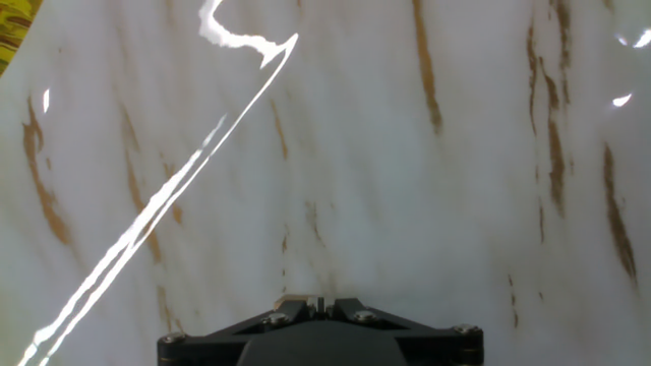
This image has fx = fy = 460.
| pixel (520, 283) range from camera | 24.7 centimeters |
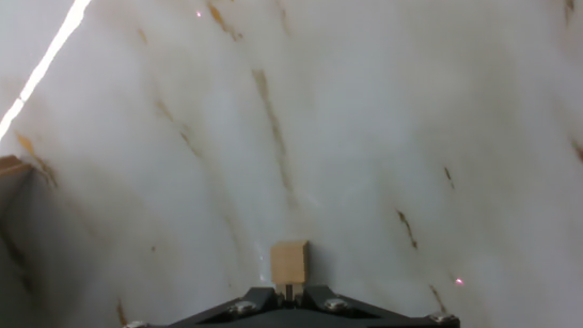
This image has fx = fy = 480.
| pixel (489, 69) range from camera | 25.6 centimeters |
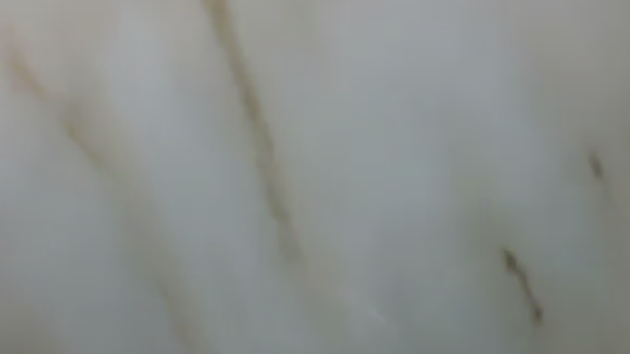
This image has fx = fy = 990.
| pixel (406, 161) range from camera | 28.0 centimeters |
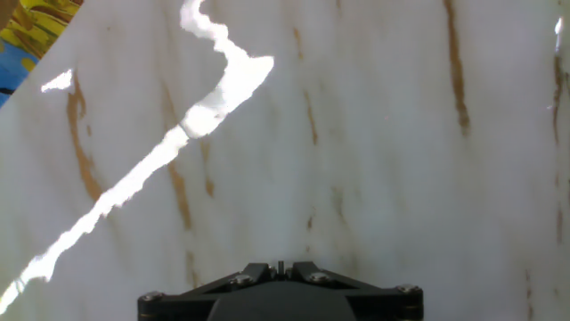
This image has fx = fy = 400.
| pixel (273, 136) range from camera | 27.6 centimeters |
